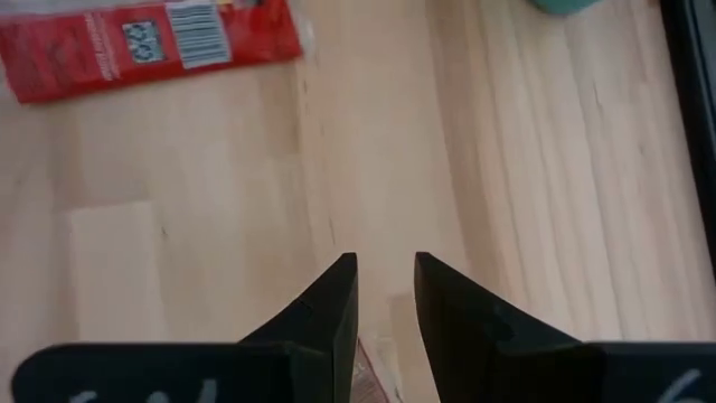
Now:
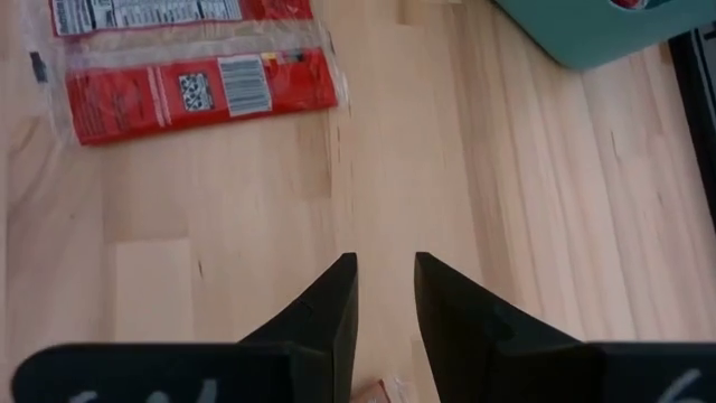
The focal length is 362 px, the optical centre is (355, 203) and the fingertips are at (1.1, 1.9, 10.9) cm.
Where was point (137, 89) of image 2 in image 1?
[75, 38]
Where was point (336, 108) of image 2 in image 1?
[301, 57]
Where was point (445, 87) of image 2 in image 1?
[420, 36]
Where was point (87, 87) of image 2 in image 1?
[18, 37]
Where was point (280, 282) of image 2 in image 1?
[252, 249]
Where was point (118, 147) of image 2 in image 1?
[61, 104]
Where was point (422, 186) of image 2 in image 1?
[398, 145]
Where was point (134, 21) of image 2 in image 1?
out of view
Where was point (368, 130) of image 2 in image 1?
[338, 82]
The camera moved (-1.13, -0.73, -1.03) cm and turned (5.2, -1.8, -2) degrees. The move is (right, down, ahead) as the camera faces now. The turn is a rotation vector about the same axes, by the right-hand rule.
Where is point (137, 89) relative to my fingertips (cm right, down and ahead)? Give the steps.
Same point in image 1: (75, 38)
Lens distortion: small
With the camera's turn undone = (75, 38) rotated by (-5.2, 1.8, 2) degrees = (107, 71)
Parallax in x = 107 - 137 = -30 px
Pixels from centre = 107 - 355 = -248 px
Depth = (focal length · move right - pixels from centre · move ahead) / parallax = (362 · (-1.13) - (-248) · (-1.03)) / (-30) = (-409.06 - 255.44) / (-30) = -664.5 / (-30) = 22.1 cm
Right of the camera ≈ -13.5 cm
Down from the camera ≈ -7.1 cm
Offset = (right, down, depth) - fingertips = (-13.5, -7.1, 22.1) - (1.1, 1.9, 10.9) = (-14.6, -9.0, 11.2) cm
Is that point where the fingertips would close? no
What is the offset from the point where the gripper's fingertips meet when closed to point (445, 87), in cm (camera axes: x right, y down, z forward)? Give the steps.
Same point in image 1: (420, 36)
Lens distortion: small, but there's too little parallax to triangulate reliably
Estimated depth ≈ 29.7 cm
Right of the camera = (x - centre x) · depth / focal length = (445 - 355) · 29.7 / 362 = 7.4 cm
Down from the camera = (y - centre y) · depth / focal length = (87 - 203) · 29.7 / 362 = -9.5 cm
Offset = (right, down, depth) - fingertips = (7.4, -9.5, 29.7) - (1.1, 1.9, 10.9) = (6.3, -11.4, 18.8) cm
Is that point where the fingertips would close? no
